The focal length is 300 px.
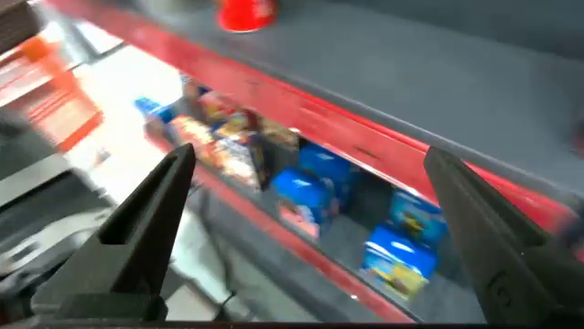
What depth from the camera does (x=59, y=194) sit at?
40.2 centimetres

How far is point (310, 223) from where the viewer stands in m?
0.56

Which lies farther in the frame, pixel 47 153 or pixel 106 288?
pixel 47 153

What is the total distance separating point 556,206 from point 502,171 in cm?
3.4

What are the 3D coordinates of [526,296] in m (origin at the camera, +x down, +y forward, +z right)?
(0.031, 0.071, 0.055)

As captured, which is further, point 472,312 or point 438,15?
point 472,312

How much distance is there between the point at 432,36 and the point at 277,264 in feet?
3.01

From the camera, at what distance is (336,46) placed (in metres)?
0.30

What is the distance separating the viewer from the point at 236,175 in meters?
0.68

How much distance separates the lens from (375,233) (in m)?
0.47

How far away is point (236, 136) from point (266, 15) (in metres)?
0.30

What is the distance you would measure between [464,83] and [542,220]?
11.8 centimetres

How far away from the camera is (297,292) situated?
1.02 metres

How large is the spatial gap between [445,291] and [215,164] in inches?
21.40

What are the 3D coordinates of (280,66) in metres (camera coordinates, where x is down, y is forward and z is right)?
(-0.095, 0.290, -0.011)

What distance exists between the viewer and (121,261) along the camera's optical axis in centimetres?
7.0

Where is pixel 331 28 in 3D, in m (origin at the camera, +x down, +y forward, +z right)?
(-0.147, 0.323, 0.043)

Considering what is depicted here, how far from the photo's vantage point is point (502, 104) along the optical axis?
0.752 feet

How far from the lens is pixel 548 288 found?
66mm

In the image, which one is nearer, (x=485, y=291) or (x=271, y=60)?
(x=485, y=291)

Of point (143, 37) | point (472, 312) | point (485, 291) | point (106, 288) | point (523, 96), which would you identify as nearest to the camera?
point (106, 288)

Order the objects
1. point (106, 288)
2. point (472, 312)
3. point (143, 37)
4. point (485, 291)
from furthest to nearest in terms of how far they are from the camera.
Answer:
point (472, 312)
point (143, 37)
point (485, 291)
point (106, 288)

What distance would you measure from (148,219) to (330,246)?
21.35 inches
